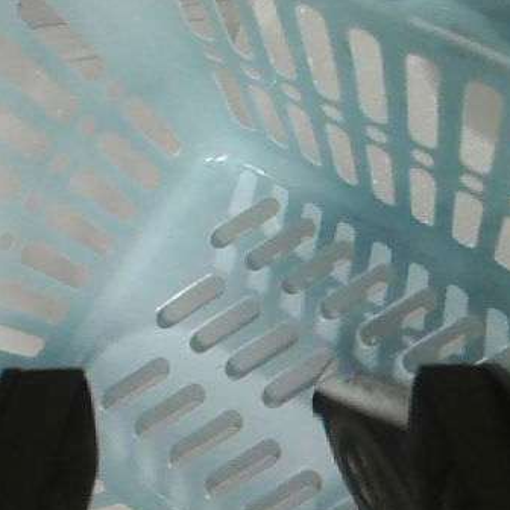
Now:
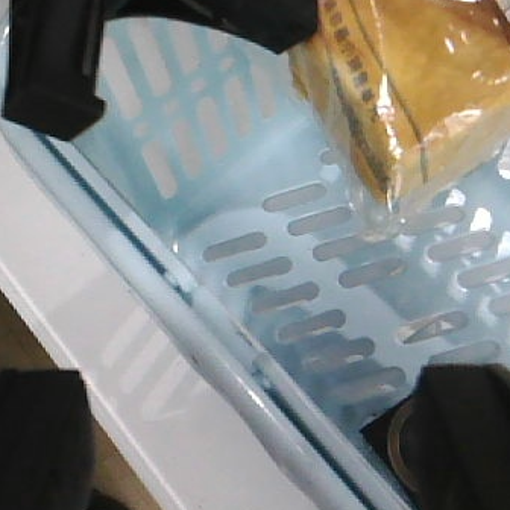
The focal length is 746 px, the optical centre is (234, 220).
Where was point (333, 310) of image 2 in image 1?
[264, 441]
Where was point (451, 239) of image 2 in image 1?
[385, 311]
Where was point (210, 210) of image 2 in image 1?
[96, 344]
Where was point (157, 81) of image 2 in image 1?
out of view
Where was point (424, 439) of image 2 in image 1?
on the gripper
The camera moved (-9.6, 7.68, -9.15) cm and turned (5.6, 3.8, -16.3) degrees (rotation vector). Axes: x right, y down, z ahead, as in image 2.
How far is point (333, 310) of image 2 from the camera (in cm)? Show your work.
In image 1: (264, 441)
Lens distortion: small
With the camera's turn undone = (264, 441) rotated by (-5.6, -3.8, 16.3) degrees = (139, 515)
Shift in y = 515 − 310 = 205 px
Pixels from centre = 515 − 220 = 295 px
Depth = (focal length × move down − pixels from centre × move ahead) / shift = (746 × 7.68 − 295 × (-9.15)) / 205 = (5729.28 − (-2699.25)) / 205 = 8428.53 / 205 = 41.1 cm
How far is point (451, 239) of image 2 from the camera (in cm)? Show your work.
In image 1: (385, 311)
Lens distortion: small
With the camera's turn undone = (385, 311) rotated by (-5.6, -3.8, 16.3) degrees = (295, 416)
Shift in y = 416 − 239 = 177 px
Pixels from centre = 416 − 220 = 196 px
Depth = (focal length × move down − pixels from centre × move ahead) / shift = (746 × 7.68 − 196 × (-9.15)) / 177 = (5729.28 − (-1793.4)) / 177 = 7522.68 / 177 = 42.5 cm
